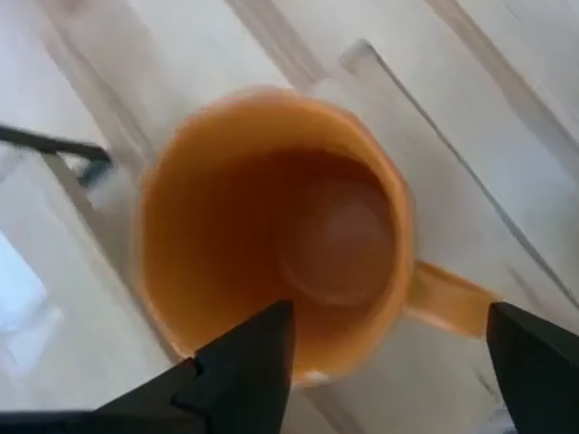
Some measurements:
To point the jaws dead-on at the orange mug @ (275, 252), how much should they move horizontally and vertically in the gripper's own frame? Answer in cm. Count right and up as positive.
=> [-4.8, -2.5]
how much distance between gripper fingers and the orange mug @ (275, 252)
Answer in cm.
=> 12.2
